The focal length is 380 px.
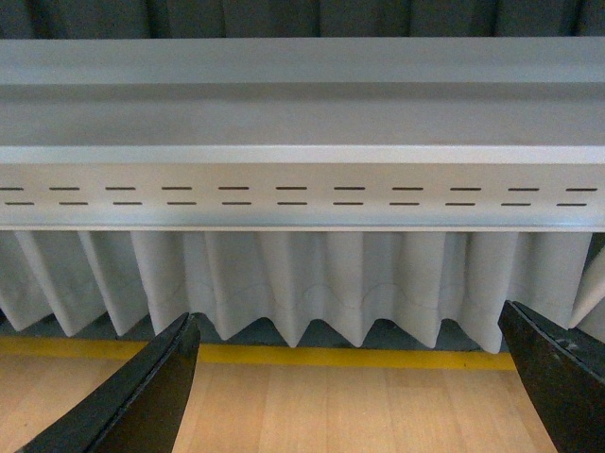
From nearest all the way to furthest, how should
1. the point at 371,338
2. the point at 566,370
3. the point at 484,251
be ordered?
1. the point at 566,370
2. the point at 484,251
3. the point at 371,338

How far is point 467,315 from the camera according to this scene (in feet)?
2.51

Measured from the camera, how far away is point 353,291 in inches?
29.15

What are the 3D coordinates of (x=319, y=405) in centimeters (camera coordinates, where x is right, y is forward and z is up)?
(3.1, 71.3, -33.2)

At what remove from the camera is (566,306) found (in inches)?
27.96

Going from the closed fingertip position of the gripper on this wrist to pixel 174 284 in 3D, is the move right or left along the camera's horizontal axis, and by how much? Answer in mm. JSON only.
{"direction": "left", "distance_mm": 267}

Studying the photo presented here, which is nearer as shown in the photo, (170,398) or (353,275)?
(170,398)

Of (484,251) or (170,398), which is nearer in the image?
(170,398)

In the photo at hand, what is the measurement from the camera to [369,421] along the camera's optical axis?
0.69 m

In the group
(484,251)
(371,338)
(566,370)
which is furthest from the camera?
(371,338)

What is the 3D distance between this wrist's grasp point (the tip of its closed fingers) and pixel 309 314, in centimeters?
71.5

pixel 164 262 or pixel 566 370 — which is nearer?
pixel 566 370

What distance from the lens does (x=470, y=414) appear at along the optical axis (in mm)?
693

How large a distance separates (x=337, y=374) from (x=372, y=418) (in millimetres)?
109

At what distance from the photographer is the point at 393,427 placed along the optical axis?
0.68m

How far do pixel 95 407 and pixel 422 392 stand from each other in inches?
30.32

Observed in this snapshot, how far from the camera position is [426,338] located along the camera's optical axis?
77.0 cm

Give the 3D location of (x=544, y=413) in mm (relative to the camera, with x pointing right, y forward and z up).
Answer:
(54, 83, -41)

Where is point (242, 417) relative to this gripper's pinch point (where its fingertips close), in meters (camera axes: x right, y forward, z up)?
(-0.120, 0.594, -0.324)

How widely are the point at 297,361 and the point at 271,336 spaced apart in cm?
9.3

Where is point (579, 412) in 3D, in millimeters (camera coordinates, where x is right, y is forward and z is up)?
(54, 73, -36)

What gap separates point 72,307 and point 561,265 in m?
0.98

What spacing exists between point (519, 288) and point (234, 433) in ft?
2.02

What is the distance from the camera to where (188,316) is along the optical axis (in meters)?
0.10

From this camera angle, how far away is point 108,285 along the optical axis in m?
0.77

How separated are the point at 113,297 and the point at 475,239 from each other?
0.72 metres

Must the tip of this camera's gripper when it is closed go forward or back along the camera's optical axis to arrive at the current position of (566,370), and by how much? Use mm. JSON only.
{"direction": "back", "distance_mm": 26}
